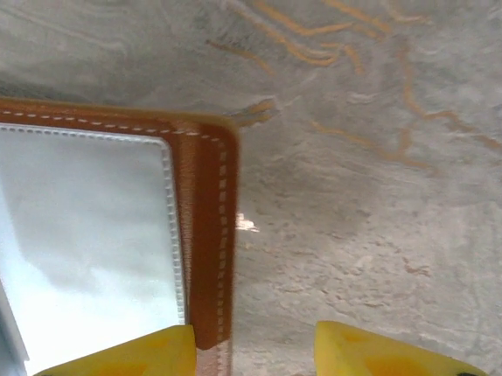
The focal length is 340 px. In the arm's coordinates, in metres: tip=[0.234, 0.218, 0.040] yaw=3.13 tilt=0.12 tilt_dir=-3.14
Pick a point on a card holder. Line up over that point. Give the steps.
Card holder: pixel (117, 140)
Where the gripper would land: (245, 275)
Gap right in the picture ≈ -0.032 m
Gap up in the picture ≈ 0.053 m
Picture right, in the arm's axes = (cos(yaw), sin(yaw)) = (cos(3.13), sin(3.13)) = (-1.000, 0.012)
Picture up, in the arm's axes = (-sin(yaw), cos(yaw)) = (-0.012, -1.000)
Move = gap right × picture right + gap up × picture up = -0.032 × (-1.000, 0.012) + 0.053 × (-0.012, -1.000) = (0.031, -0.053) m
Goal = tip + move = (0.234, 0.218) + (0.031, -0.053) = (0.265, 0.165) m
Length of the move = √(0.031² + (-0.053)²) = 0.061 m
Lined up before moving (within 0.02 m)? 0.061 ≥ 0.02, so no
